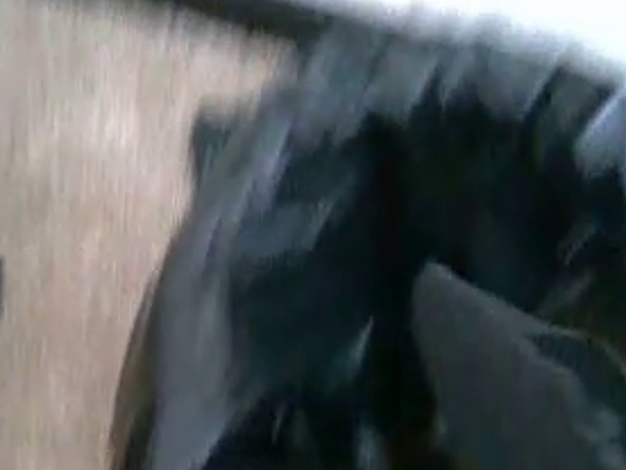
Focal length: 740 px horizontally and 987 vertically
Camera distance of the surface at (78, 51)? The camera is 47.9 centimeters from the surface at (78, 51).
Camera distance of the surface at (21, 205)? The camera is 44.5 centimeters from the surface at (21, 205).
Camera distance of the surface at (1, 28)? The camera is 46.4 centimeters from the surface at (1, 28).
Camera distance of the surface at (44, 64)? The camera is 46.7 centimeters from the surface at (44, 64).
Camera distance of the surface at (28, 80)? The camera is 46.1 centimeters from the surface at (28, 80).
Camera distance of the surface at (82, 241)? The camera is 45.3 centimeters from the surface at (82, 241).
